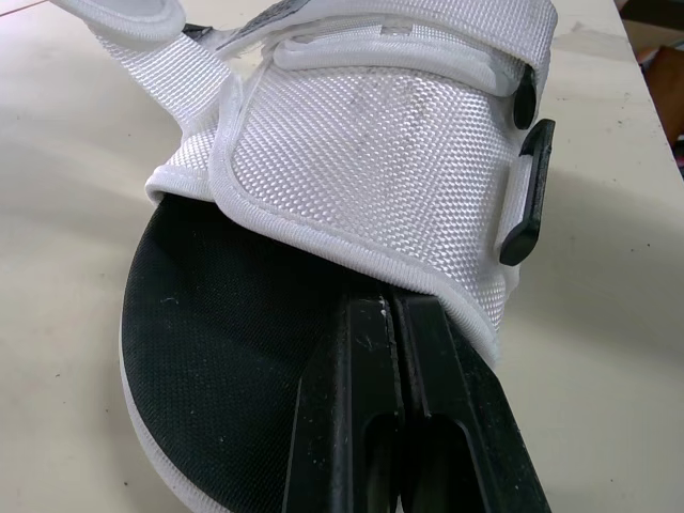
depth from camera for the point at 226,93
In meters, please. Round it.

Close to 0.12 meters.

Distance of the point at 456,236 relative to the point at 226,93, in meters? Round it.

The distance is about 0.08 meters.

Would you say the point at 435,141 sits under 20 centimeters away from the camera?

Yes

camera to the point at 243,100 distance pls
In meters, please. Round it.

It's about 0.12 meters away.

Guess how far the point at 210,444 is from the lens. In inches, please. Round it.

Its depth is about 3 inches.

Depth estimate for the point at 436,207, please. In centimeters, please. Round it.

Roughly 9 centimeters.

